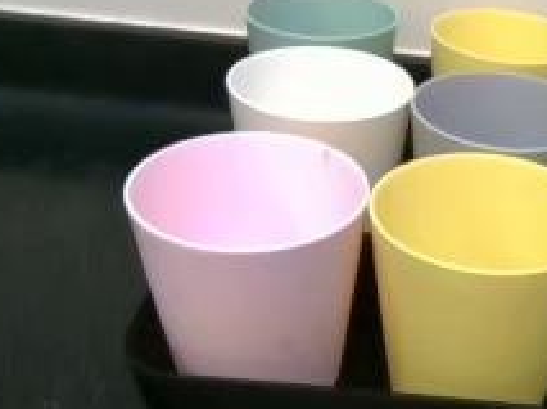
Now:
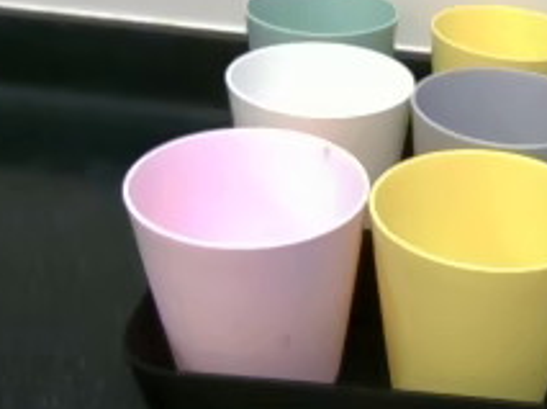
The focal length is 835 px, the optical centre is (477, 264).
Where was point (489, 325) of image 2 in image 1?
[488, 328]
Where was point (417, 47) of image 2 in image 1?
[416, 51]
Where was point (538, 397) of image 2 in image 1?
[537, 400]
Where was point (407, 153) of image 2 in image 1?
[406, 156]
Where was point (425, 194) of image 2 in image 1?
[424, 197]
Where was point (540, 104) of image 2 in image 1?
[539, 107]
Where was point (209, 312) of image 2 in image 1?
[210, 315]
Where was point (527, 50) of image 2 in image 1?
[526, 53]
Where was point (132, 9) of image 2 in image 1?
[132, 12]
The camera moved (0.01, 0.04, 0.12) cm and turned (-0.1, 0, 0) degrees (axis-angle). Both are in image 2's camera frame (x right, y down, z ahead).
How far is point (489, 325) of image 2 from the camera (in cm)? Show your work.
In image 1: (488, 328)
Lens distortion: small
Corrected for the turn = (488, 328) rotated by (0.1, 0, 0) degrees = (488, 327)
Shift in y = 327 - 325 = 2 px, too small to triangulate
Depth by eye: about 25.1 cm
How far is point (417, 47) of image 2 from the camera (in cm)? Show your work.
In image 1: (416, 51)
Lens distortion: small
Corrected for the turn = (416, 51) rotated by (0.1, 0, 0) degrees = (416, 49)
Shift in y = 49 - 47 = 2 px, too small to triangulate
Depth by eye: about 47.8 cm
